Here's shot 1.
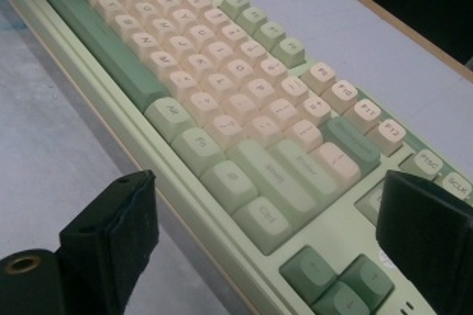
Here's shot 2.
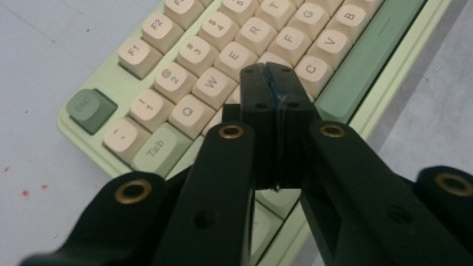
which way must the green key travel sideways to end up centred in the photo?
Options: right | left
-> right
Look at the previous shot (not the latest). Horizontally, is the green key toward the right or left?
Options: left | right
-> right
